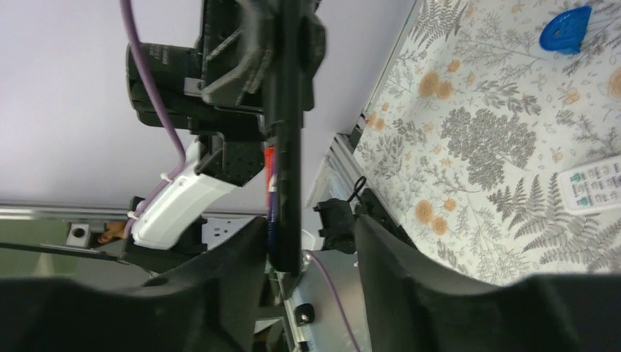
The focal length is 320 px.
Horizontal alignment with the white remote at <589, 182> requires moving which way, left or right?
Right, I think.

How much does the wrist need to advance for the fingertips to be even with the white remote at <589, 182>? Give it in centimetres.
That'd be 11.5 centimetres.

